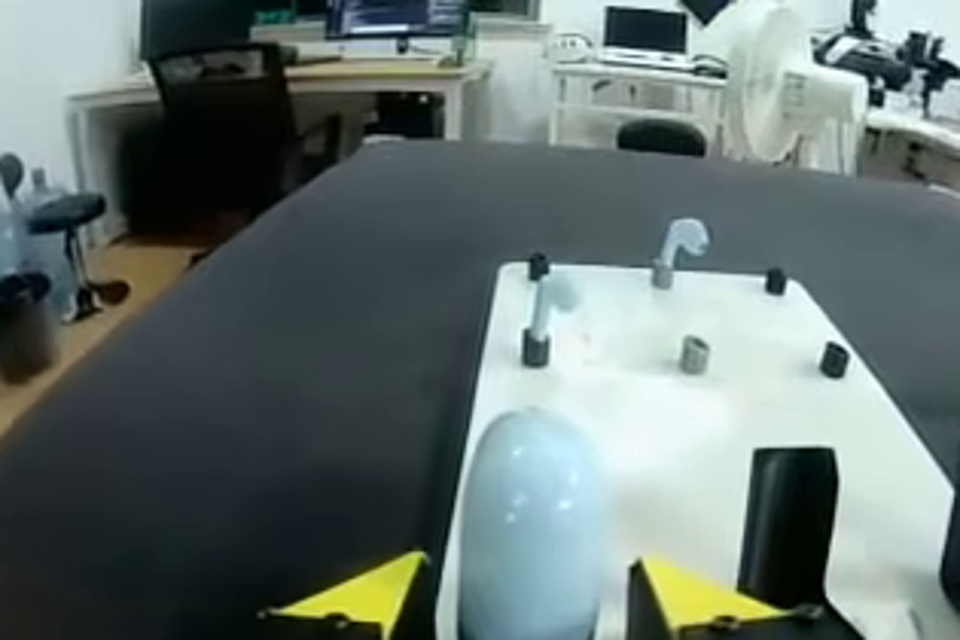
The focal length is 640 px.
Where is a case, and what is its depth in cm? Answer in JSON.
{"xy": [528, 544], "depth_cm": 9.3}
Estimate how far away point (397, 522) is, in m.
0.170
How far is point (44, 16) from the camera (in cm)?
166.2
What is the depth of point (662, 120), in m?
2.016
